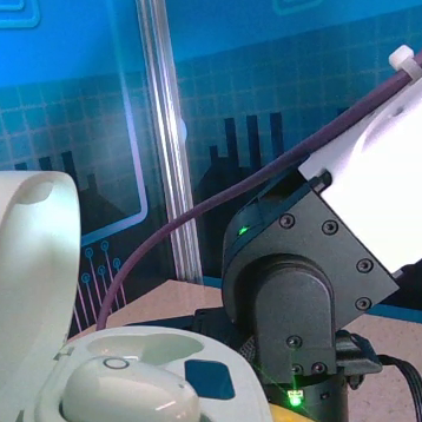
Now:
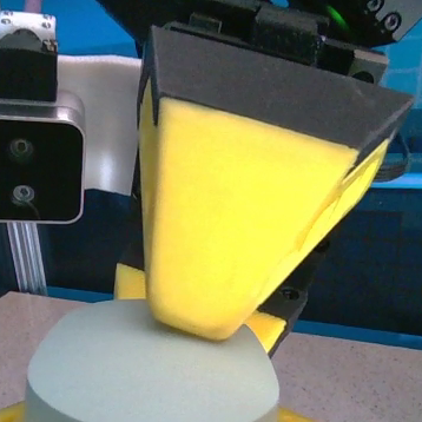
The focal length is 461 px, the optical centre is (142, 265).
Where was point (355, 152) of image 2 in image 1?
moved
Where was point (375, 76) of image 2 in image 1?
moved
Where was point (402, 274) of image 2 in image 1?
out of view
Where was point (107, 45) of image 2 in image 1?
[269, 41]
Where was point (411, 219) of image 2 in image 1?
out of view
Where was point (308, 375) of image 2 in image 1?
out of view
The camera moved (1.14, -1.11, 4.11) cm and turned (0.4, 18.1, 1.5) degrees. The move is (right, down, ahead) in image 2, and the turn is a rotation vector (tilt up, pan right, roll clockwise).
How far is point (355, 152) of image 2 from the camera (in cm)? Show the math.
Same point in image 1: it moved, so can't triangulate
Depth by eye ≈ 7.3 cm
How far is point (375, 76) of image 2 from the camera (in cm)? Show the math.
Same point in image 1: it moved, so can't triangulate
Depth by eye ≈ 12.1 cm
